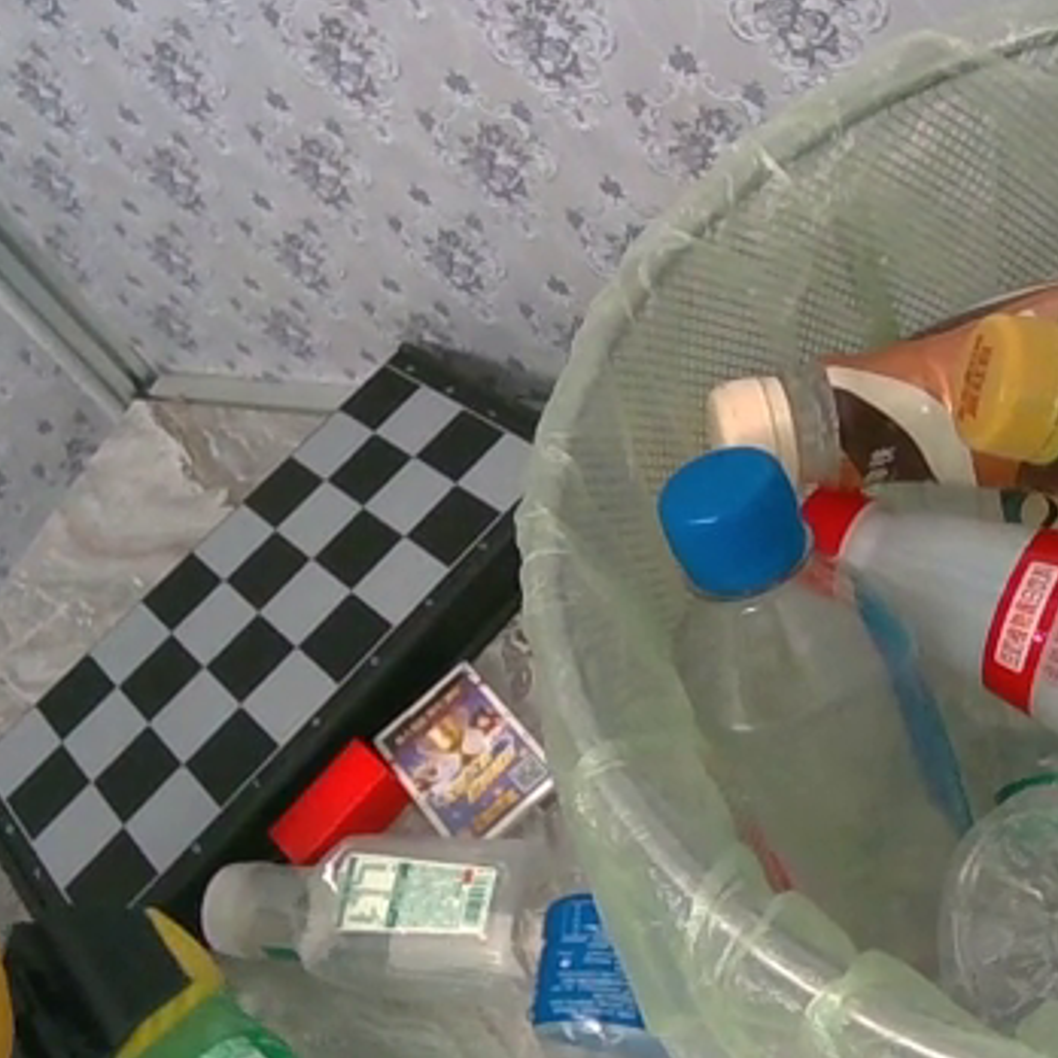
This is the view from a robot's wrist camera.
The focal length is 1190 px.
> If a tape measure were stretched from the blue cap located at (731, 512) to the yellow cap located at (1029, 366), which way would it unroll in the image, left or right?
Right
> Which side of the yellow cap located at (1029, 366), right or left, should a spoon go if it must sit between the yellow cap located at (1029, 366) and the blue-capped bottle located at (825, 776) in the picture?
Left
